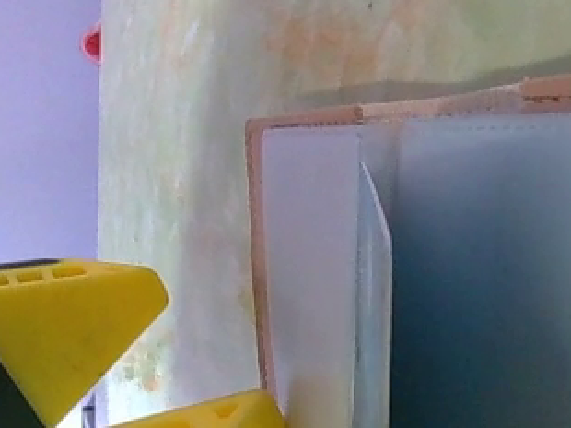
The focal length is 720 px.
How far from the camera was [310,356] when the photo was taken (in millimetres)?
156

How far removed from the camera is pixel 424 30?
0.122 m

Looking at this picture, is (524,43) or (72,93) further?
(72,93)

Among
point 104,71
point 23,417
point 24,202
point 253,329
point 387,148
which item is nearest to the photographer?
point 387,148

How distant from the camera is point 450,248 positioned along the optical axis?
10.6 centimetres

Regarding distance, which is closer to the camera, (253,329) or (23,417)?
(253,329)

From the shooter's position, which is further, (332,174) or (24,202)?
(24,202)

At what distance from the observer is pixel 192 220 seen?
277 millimetres

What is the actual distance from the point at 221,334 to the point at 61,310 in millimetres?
52

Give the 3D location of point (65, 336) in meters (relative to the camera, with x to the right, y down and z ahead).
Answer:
(-0.071, 0.040, 0.240)

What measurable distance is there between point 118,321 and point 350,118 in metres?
0.134

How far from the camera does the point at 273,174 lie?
177 millimetres

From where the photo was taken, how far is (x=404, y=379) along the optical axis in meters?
0.117

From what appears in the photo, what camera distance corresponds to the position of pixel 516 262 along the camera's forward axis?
0.092 meters

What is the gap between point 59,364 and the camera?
0.241 meters

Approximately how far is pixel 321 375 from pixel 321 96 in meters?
0.061

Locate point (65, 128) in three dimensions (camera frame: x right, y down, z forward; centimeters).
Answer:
(-18.3, -7.0, 63.7)

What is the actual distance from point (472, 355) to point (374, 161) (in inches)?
1.51

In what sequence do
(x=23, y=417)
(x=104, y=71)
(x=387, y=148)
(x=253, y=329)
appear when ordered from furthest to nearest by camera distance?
(x=104, y=71) > (x=23, y=417) > (x=253, y=329) > (x=387, y=148)

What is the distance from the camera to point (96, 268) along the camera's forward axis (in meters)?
0.248

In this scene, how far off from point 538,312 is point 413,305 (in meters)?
0.029

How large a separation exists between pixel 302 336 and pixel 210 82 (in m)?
0.124

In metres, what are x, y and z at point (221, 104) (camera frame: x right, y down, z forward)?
(-0.020, -0.035, 0.243)
